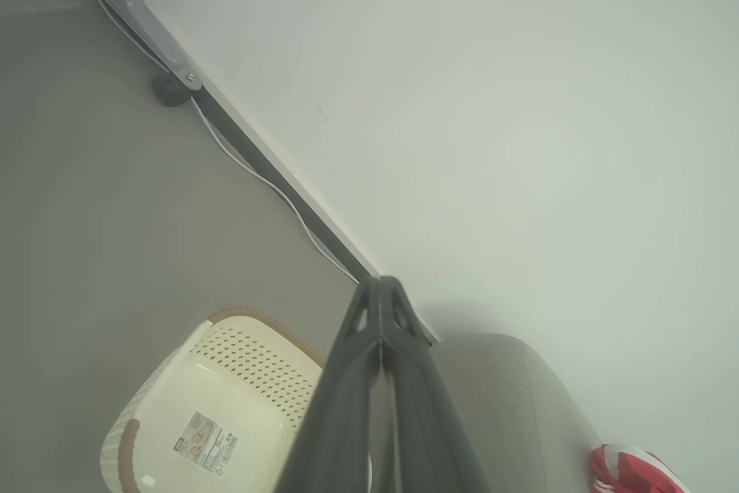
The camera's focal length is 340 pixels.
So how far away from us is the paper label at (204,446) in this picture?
45.2cm.

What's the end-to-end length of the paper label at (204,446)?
7.9cm.

